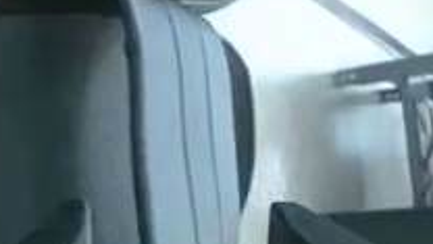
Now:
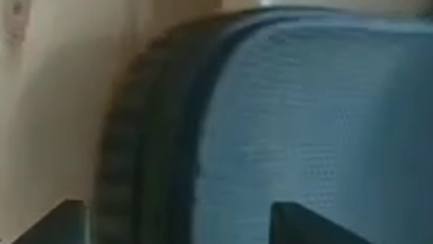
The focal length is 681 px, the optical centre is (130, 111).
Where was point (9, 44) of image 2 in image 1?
out of view
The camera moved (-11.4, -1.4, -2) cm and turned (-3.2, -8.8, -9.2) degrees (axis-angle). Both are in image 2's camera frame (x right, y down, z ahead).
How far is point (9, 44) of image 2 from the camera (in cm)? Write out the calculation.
In image 1: out of view, so can't triangulate
Depth by eye ~ 17.0 cm
